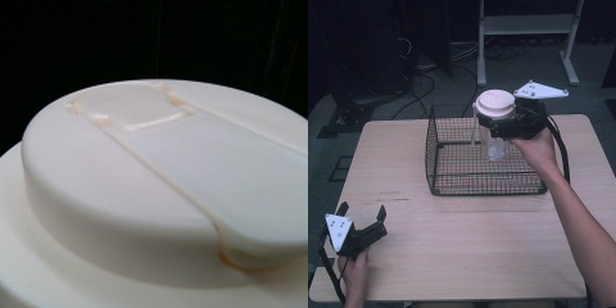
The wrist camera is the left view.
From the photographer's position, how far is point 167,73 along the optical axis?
156.5 centimetres

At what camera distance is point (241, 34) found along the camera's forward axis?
1.42m

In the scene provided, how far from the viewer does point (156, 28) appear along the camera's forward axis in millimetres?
1448

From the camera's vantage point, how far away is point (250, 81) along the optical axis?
1.49m

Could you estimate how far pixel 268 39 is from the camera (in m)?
1.48
